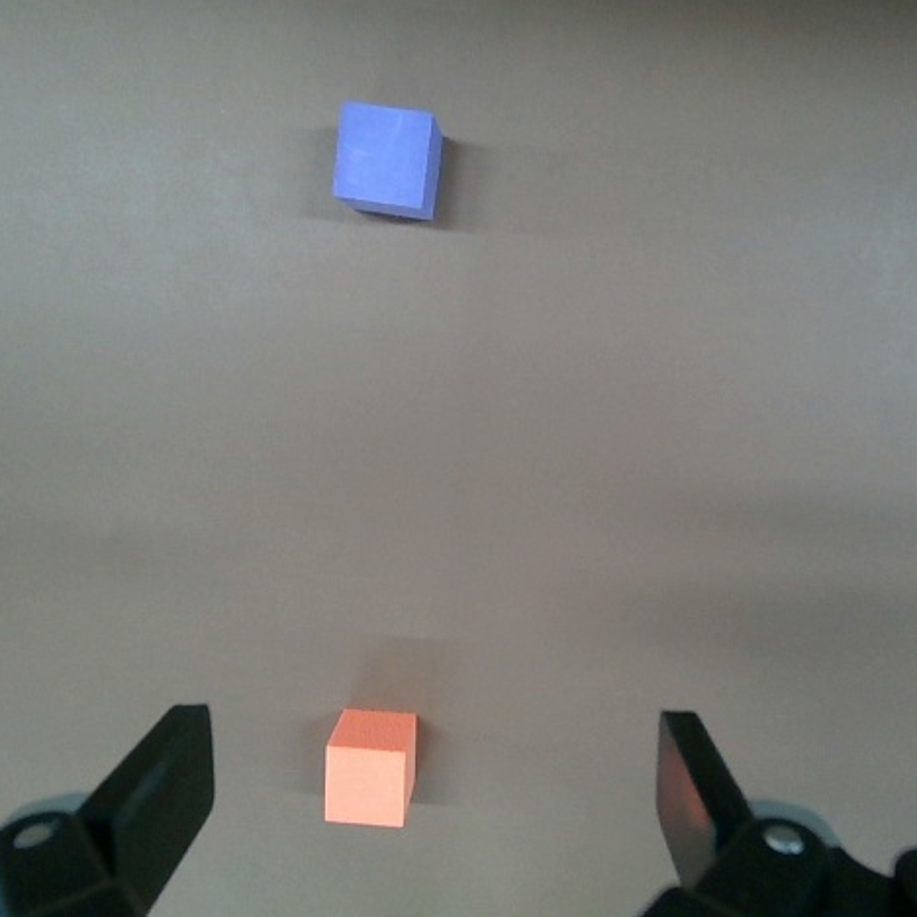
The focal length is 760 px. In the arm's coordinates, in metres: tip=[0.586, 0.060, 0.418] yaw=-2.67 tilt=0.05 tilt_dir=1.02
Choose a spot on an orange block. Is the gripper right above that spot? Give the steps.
Orange block: at (373, 749)
Spot straight below the gripper: (497, 449)
Offset right in the image ~ -0.095 m
Offset up in the image ~ -0.221 m
Image right, in the arm's axes = (cos(yaw), sin(yaw)) = (cos(-2.67), sin(-2.67)) = (-0.891, -0.454)
Image up, in the arm's axes = (-sin(yaw), cos(yaw)) = (0.454, -0.891)
Move = offset right * image right + offset up * image up = -0.095 * (-0.891, -0.454) + (-0.221) * (0.454, -0.891) = (-0.016, 0.240) m
Target = tip + move = (0.586, 0.060) + (-0.016, 0.240) = (0.570, 0.300) m
Length of the move = sqrt((-0.016)**2 + 0.240**2) = 0.241 m
Lined up (within 0.02 m)? 0.241 >= 0.02, so no
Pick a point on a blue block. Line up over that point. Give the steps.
Blue block: at (390, 144)
Spot straight below the gripper: (497, 449)
Offset right in the image ~ -0.066 m
Offset up in the image ~ 0.210 m
Image right, in the arm's axes = (cos(yaw), sin(yaw)) = (cos(-2.67), sin(-2.67)) = (-0.891, -0.454)
Image up, in the arm's axes = (-sin(yaw), cos(yaw)) = (0.454, -0.891)
Move = offset right * image right + offset up * image up = -0.066 * (-0.891, -0.454) + 0.210 * (0.454, -0.891) = (0.154, -0.157) m
Target = tip + move = (0.586, 0.060) + (0.154, -0.157) = (0.740, -0.097) m
Length of the move = sqrt(0.154**2 + (-0.157)**2) = 0.220 m
Lined up to begin with (within 0.02 m)? 0.220 >= 0.02, so no
